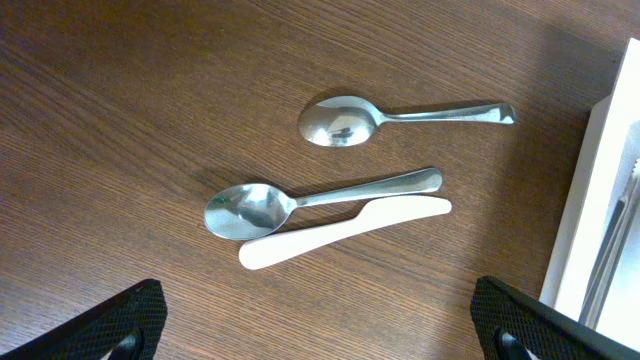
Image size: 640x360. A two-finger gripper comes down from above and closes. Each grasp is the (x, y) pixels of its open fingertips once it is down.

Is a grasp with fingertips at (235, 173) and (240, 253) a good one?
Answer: Yes

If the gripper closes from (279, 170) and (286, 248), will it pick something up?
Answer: No

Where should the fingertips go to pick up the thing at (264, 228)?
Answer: [[250, 171], [258, 251]]

